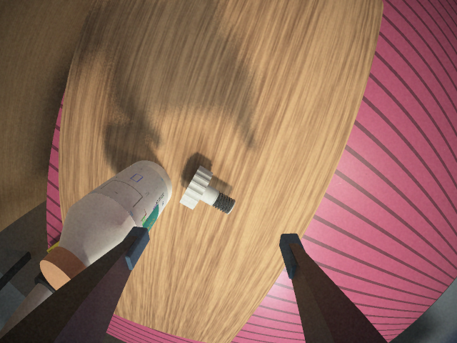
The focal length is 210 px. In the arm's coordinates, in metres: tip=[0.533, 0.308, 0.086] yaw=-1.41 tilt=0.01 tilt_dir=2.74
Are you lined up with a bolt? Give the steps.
Bolt: at (208, 194)
Where the gripper would land: (222, 180)
Offset right in the picture ≈ -0.011 m
Offset up in the picture ≈ -0.004 m
Picture right, in the arm's axes = (cos(yaw), sin(yaw)) = (cos(-1.41), sin(-1.41)) = (0.160, -0.987)
Picture up, in the arm's axes = (-sin(yaw), cos(yaw)) = (0.987, 0.160)
Move = offset right * picture right + offset up * picture up = -0.011 * (0.160, -0.987) + (-0.004) * (0.987, 0.160) = (-0.006, 0.010) m
Target = tip + move = (0.533, 0.308) + (-0.006, 0.010) = (0.527, 0.318) m
Distance to move = sqrt((-0.006)^2 + 0.010^2) = 0.012 m
Lined up (within 0.02 m)? 0.012 < 0.02, so yes
